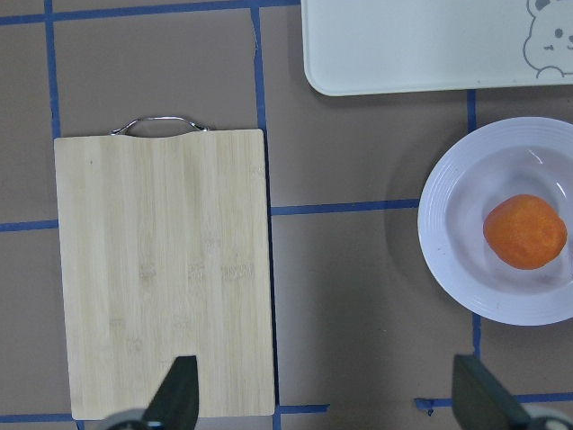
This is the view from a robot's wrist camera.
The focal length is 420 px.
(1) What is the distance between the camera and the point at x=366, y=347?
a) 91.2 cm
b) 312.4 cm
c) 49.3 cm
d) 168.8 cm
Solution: c
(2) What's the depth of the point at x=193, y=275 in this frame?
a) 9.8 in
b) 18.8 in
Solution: b
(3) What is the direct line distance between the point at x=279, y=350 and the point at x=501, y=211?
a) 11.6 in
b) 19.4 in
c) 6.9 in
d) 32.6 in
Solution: a
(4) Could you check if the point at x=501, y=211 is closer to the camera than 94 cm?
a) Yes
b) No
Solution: a
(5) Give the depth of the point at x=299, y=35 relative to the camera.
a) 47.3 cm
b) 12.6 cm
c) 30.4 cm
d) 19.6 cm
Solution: a
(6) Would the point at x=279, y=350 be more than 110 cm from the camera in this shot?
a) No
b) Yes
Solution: a
